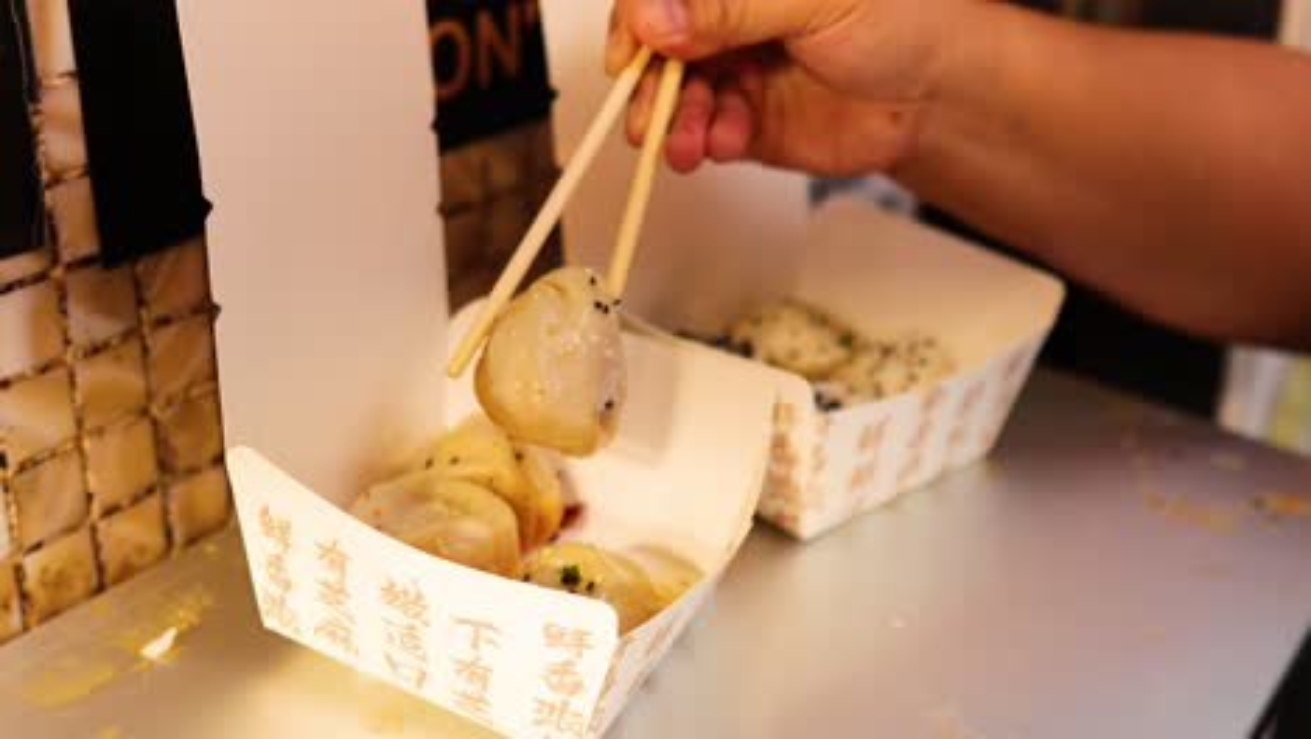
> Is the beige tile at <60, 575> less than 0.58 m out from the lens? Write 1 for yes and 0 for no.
0
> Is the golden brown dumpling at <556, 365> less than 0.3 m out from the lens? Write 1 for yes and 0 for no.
0
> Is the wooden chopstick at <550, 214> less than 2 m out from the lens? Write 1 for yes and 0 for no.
1
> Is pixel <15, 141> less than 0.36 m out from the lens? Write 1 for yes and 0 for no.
0
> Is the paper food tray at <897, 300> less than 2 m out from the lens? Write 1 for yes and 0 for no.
1
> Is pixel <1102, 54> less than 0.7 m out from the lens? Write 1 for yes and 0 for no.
0
